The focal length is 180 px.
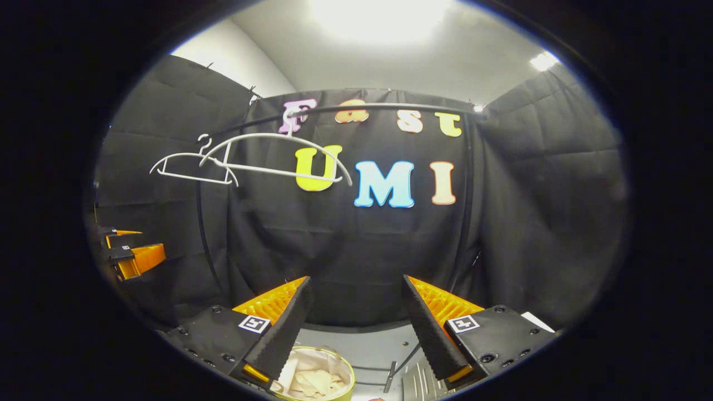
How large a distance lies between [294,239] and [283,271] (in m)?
0.275

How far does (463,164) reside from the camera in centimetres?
98.3

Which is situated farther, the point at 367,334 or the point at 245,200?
the point at 245,200

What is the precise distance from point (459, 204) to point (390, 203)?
0.450 m

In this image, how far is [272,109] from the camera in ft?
3.554

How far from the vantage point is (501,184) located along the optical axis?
770mm

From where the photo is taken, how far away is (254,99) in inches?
43.89

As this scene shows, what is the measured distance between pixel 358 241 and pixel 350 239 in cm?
5.2

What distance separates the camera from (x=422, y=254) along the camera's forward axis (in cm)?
99.9

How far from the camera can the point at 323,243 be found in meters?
1.017

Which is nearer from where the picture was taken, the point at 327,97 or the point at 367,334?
the point at 367,334

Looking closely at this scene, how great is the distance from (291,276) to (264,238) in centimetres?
33.5

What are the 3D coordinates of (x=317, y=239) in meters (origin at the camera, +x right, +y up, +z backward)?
(-0.236, -0.236, -1.019)

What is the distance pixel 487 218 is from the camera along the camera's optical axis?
854 mm

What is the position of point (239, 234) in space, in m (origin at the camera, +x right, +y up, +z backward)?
(-0.837, -0.236, -1.043)

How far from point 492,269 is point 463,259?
24.1 centimetres

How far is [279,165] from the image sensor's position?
107.1cm

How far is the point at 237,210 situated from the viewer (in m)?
1.052

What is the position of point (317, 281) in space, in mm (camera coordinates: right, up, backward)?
(-253, -553, -1016)

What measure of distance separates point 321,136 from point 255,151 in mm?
503
